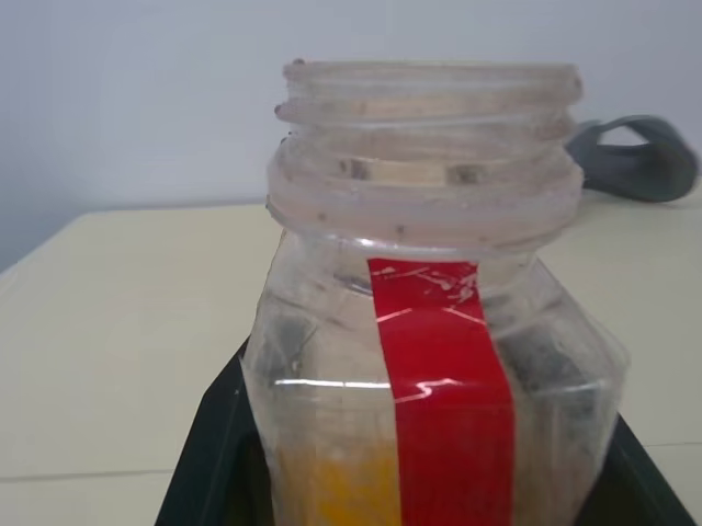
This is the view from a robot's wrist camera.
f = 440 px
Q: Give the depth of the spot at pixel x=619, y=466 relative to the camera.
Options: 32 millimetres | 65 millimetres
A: 65 millimetres
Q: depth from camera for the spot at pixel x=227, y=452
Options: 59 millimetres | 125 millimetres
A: 59 millimetres
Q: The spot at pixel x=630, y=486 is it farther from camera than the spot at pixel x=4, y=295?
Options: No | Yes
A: No
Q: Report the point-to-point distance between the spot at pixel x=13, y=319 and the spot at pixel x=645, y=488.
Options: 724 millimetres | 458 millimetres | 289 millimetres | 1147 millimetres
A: 458 millimetres
